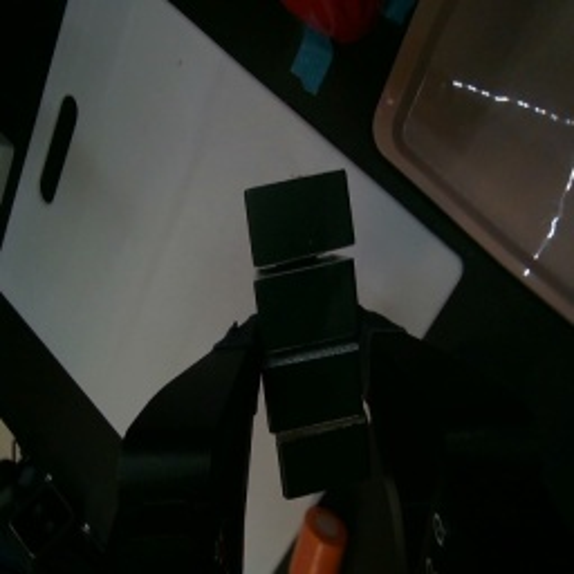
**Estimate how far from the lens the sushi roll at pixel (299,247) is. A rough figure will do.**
12 centimetres

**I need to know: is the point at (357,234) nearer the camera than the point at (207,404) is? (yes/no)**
No

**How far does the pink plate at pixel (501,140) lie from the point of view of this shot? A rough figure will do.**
22 centimetres

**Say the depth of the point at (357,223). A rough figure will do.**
26 centimetres

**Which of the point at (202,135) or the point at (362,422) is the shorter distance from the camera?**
The point at (362,422)

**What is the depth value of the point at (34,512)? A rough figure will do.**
35 centimetres

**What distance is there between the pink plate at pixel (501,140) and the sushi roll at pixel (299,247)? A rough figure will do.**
18 centimetres

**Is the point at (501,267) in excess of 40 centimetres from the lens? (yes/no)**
No

